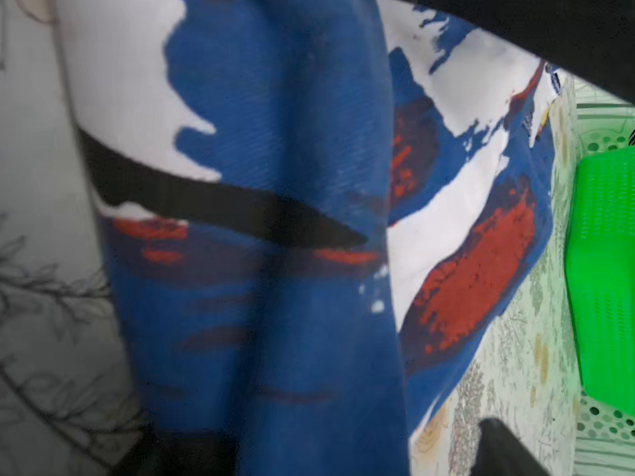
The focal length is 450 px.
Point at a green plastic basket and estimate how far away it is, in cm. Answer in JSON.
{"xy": [615, 258], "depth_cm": 50.3}
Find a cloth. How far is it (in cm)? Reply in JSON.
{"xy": [320, 148], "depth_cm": 8.6}
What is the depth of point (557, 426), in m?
0.503
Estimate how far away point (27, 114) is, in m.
0.077
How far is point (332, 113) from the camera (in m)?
0.086
